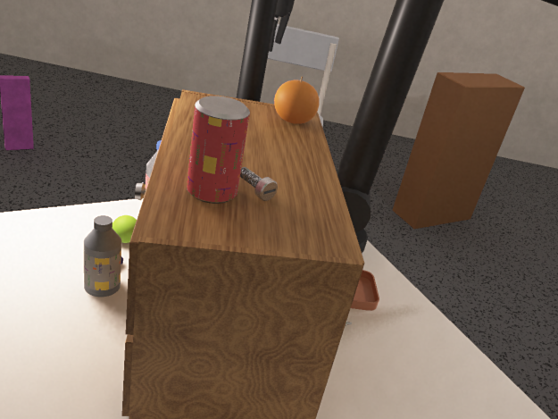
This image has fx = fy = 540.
<question>delta depth the ball at <124, 227> vs the bottle at <102, 258>, in cm? Roughly is fine. Number only.</question>
<answer>15</answer>
<question>delta depth the spot at <375, 95> vs the can at <217, 148>, in cm? Roughly is fine. Number only.</question>
<answer>40</answer>
<question>delta depth the spot at <486, 90> vs the spot at <241, 396>, in cm? Roughly is fine. Number only.</question>
<answer>178</answer>
<question>delta depth the spot at <129, 189> vs the bolt at <262, 186>, in cm? Roughly is fine. Number only.</question>
<answer>197</answer>
<question>Which is closer to the camera if you compare the spot at <24, 79> and the spot at <112, 258>?</question>
<answer>spot at <112, 258></answer>
<question>Tell me the distance from the viewpoint to the spot at <256, 221>. [cm] Roughly is fine. Number only.</question>
<answer>68</answer>
